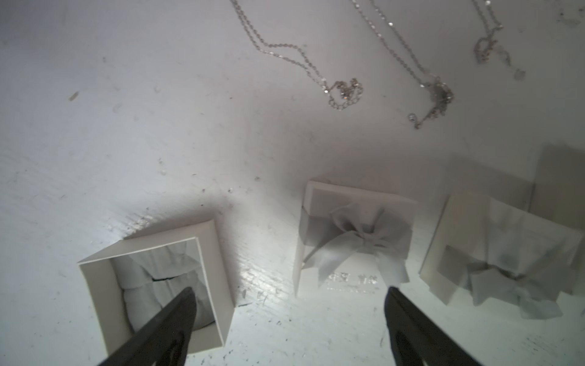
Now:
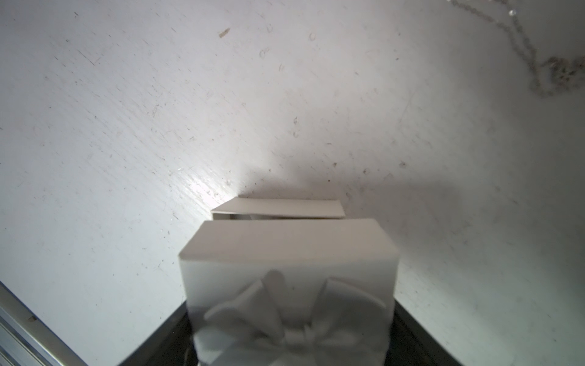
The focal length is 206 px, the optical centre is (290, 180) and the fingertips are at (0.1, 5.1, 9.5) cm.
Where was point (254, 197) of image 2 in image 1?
[138, 236]
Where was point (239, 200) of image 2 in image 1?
[121, 243]
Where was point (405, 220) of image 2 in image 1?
[270, 221]
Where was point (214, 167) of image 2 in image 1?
[93, 218]
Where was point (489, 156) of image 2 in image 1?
[316, 158]
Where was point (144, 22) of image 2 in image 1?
out of view
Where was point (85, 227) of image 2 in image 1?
out of view
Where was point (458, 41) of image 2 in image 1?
[272, 78]
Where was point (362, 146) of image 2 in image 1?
[222, 171]
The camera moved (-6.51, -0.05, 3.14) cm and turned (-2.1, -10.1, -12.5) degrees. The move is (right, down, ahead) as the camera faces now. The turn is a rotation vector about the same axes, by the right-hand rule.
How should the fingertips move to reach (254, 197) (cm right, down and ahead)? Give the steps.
Match in image 1: (138, 236)
Lens distortion: small
With the camera's turn undone = (138, 236) rotated by (2.1, 10.1, 12.5) degrees = (182, 196)
Parallax in x = 182 − 254 = -72 px
Pixels from centre = 182 − 290 = -108 px
Depth = (focal length × move right − pixels from centre × move ahead) / parallax = (206 × (-6.51) − (-108) × 3.14) / (-72) = (-1341.06 − (-339.12)) / (-72) = -1001.94 / (-72) = 13.9 cm
Right of the camera ≈ -2.5 cm
Down from the camera ≈ 1.0 cm
Offset = (right, down, depth) − fingertips = (-2.5, 1.0, 13.9) − (0.1, 5.1, 9.5) = (-2.6, -4.1, 4.4) cm
Would the fingertips close on that exact spot? no
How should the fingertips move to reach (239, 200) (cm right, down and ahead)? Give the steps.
Match in image 1: (121, 243)
Lens distortion: small
With the camera's turn undone = (121, 243) rotated by (2.1, 10.1, 12.5) degrees = (168, 198)
Parallax in x = 168 − 239 = -71 px
Pixels from centre = 168 − 290 = -122 px
Depth = (focal length × move right − pixels from centre × move ahead) / parallax = (206 × (-6.51) − (-122) × 3.14) / (-71) = (-1341.06 − (-383.08)) / (-71) = -957.98 / (-71) = 13.5 cm
Right of the camera = (x − centre x) × depth / focal length = (239 − 290) × 13.5 / 206 = -3.3 cm
Down from the camera = (y − centre y) × depth / focal length = (200 − 180) × 13.5 / 206 = 1.3 cm
Offset = (right, down, depth) − fingertips = (-3.3, 1.3, 13.5) − (0.1, 5.1, 9.5) = (-3.4, -3.8, 4.0) cm
Would the fingertips close on that exact spot? no
